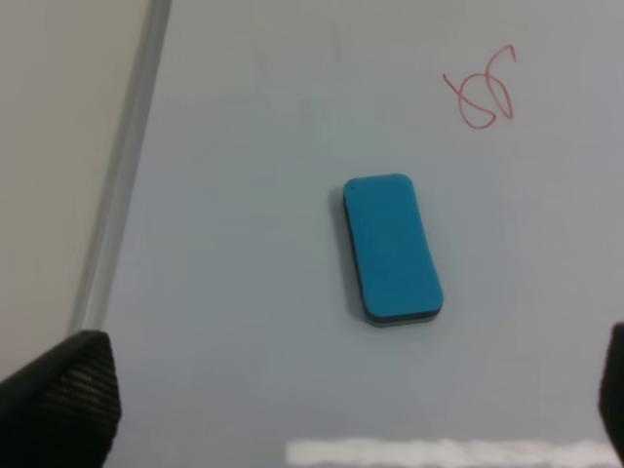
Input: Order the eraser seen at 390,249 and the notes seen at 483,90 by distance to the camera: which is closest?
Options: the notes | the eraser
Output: the eraser
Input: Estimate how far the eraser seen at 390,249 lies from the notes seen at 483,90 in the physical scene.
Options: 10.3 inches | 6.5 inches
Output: 6.5 inches
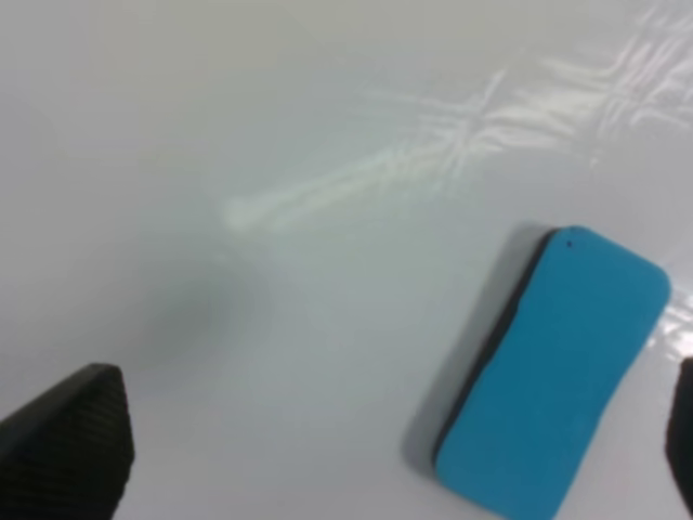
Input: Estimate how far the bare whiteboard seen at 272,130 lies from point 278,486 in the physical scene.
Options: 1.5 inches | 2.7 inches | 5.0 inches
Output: 5.0 inches
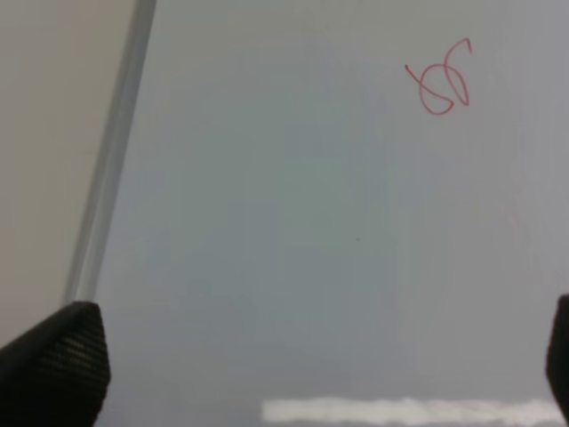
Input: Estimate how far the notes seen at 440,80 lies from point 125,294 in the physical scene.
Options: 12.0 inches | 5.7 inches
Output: 12.0 inches
